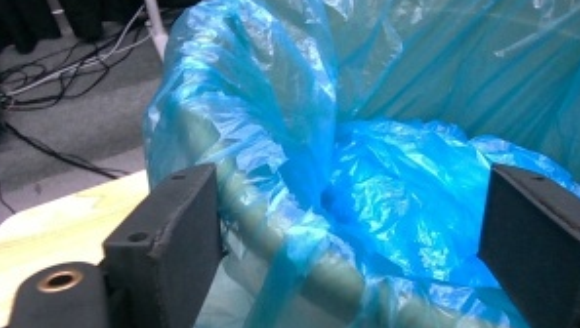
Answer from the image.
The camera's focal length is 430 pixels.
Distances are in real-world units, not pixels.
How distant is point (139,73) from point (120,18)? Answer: 0.38 meters
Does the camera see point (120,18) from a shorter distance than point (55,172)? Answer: No
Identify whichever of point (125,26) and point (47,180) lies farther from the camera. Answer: Point (125,26)
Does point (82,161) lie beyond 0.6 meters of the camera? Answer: Yes
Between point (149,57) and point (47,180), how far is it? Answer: 0.71 meters
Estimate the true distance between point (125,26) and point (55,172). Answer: 0.86 meters
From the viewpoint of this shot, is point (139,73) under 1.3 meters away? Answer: No
